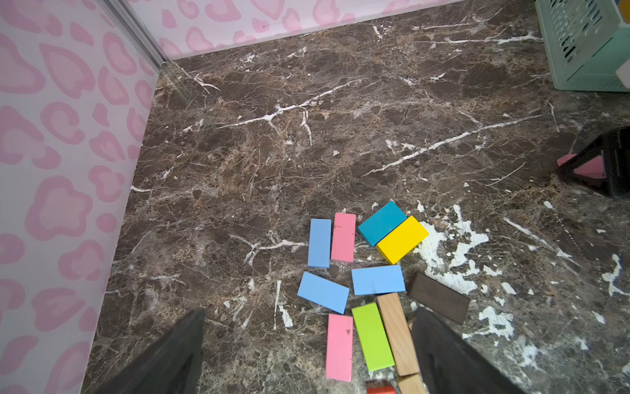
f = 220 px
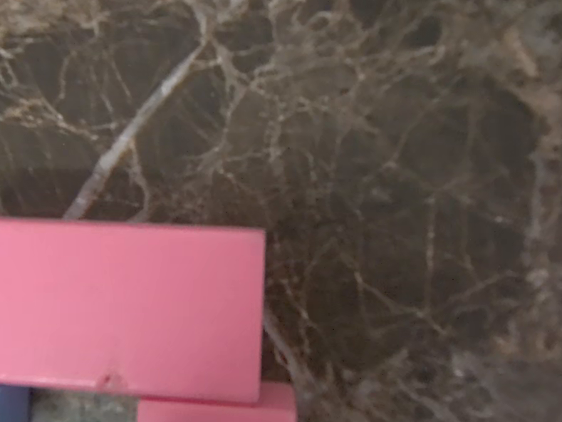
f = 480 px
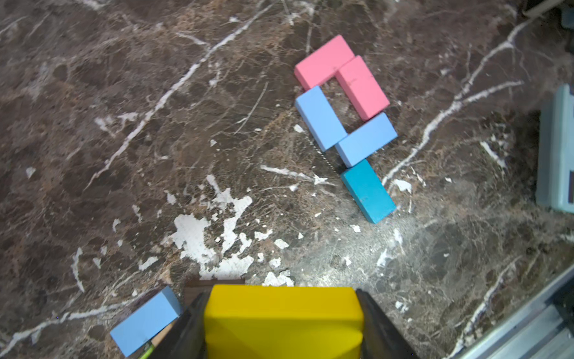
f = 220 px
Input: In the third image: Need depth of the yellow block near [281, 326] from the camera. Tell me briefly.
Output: Depth: 0.079m.
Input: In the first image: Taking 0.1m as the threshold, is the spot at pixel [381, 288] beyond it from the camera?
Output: Yes
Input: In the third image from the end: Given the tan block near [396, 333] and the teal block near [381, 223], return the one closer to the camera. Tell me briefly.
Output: That would be the tan block.
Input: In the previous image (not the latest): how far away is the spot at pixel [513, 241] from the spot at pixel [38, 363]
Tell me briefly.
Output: 0.093m or so.
